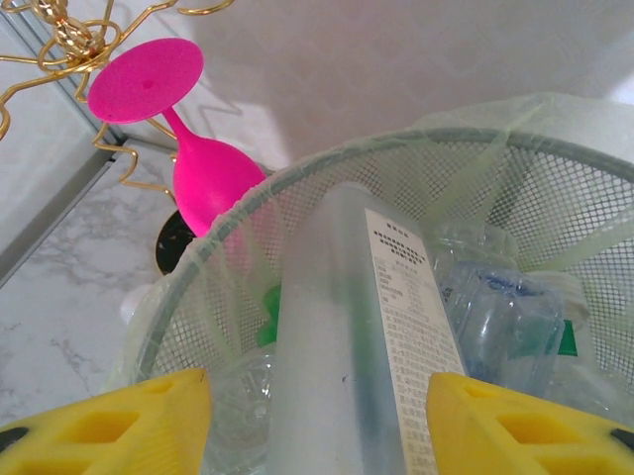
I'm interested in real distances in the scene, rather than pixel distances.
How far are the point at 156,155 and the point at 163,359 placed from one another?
57.9cm

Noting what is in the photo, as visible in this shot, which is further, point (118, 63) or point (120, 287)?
point (120, 287)

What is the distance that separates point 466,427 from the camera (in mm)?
71

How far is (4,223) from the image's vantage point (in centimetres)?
61.5

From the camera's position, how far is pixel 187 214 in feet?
1.035

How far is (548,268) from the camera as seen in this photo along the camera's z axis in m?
0.237

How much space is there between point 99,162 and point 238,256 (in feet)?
2.129

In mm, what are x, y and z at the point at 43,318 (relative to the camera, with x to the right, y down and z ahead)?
(-372, 105, 524)

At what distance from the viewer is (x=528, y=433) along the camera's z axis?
0.071m

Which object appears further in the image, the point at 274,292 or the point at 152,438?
the point at 274,292

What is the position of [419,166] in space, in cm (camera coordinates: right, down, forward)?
(5.5, -4.0, 20.9)

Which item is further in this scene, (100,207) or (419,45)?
(100,207)

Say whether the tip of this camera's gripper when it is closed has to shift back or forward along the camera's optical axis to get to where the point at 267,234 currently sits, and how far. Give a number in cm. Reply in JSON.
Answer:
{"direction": "forward", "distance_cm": 10.6}

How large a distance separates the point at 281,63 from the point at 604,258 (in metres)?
0.347

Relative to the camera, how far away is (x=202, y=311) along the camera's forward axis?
181 millimetres

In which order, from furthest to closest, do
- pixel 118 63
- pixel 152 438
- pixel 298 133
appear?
pixel 298 133, pixel 118 63, pixel 152 438

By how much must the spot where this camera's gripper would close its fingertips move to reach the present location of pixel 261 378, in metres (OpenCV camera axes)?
(-0.030, 0.037, 0.112)

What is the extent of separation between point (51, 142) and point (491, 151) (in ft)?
2.323

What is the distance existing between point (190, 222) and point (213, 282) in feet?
0.491

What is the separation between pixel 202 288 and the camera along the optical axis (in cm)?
18.2

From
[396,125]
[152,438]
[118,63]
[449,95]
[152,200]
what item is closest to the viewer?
[152,438]

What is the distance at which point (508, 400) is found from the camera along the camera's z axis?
0.074 meters

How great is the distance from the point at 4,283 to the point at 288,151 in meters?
0.464

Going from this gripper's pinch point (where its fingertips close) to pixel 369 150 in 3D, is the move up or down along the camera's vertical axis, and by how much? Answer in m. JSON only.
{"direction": "up", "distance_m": 0.083}

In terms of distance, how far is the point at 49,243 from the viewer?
0.597 meters

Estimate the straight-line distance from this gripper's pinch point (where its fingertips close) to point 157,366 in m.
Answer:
0.096

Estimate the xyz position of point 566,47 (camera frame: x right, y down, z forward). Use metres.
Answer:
(0.184, -0.143, 0.285)
